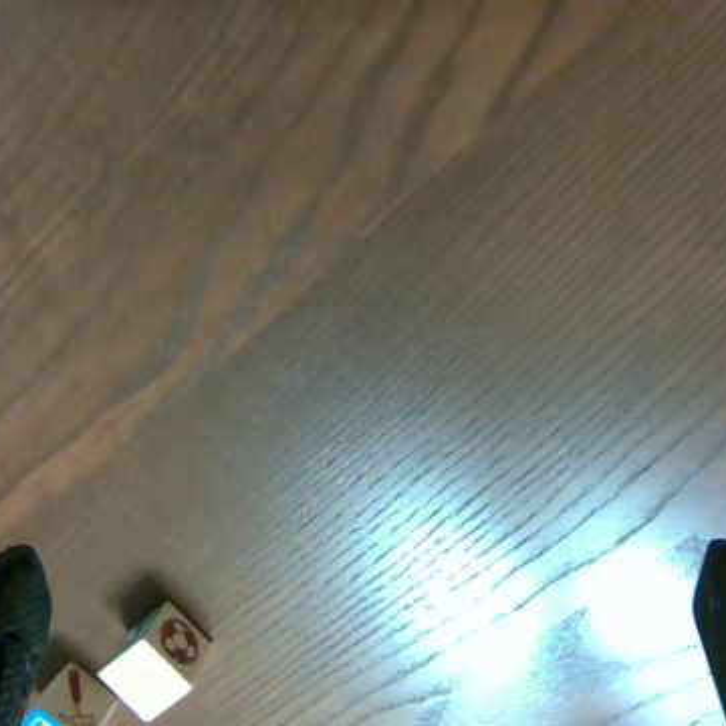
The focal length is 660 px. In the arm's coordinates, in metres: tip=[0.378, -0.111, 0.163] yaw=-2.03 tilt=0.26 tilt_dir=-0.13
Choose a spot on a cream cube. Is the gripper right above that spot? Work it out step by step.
Cream cube: pixel (152, 668)
Where the gripper would land: (398, 367)
Error right in the image ~ -0.101 m
Error up in the image ~ -0.126 m
Image right, in the arm's axes = (cos(yaw), sin(yaw)) = (cos(-2.03), sin(-2.03)) = (-0.443, -0.896)
Image up, in the arm's axes = (-sin(yaw), cos(yaw)) = (0.896, -0.443)
Move = error right * image right + error up * image up = -0.101 * (-0.443, -0.896) + (-0.126) * (0.896, -0.443) = (-0.068, 0.146) m
Target = tip + move = (0.378, -0.111) + (-0.068, 0.146) = (0.310, 0.035) m
Distance to move = sqrt((-0.068)**2 + 0.146**2) = 0.161 m
Lined up (within 0.02 m)? 0.161 >= 0.02, so no
